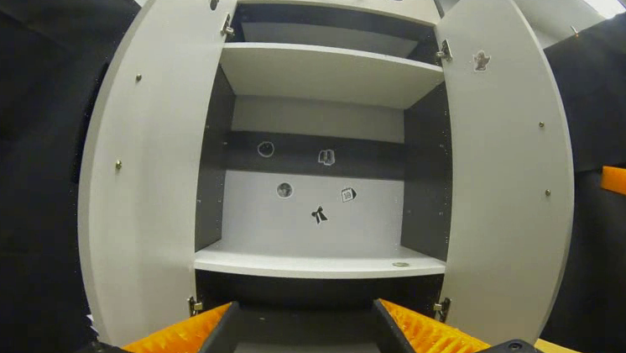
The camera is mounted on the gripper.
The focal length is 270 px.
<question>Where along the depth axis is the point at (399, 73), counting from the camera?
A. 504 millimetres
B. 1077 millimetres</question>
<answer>A</answer>
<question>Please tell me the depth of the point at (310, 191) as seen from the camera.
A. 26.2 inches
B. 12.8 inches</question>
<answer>A</answer>
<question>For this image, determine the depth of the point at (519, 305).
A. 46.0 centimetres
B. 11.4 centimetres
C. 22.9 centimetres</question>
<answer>C</answer>
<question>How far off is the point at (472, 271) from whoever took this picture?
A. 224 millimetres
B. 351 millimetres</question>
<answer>B</answer>
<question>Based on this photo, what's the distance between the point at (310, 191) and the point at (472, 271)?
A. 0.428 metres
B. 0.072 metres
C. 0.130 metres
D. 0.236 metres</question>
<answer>A</answer>
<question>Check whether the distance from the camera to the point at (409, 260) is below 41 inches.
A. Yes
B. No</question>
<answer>A</answer>
